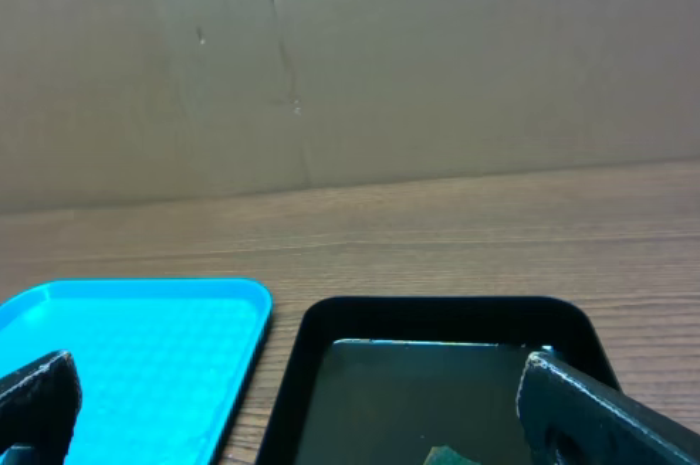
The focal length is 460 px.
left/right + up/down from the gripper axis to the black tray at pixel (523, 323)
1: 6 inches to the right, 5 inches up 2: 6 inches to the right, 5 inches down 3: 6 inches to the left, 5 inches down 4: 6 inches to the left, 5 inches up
2
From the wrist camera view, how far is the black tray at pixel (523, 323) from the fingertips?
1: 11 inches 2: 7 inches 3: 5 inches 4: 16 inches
1
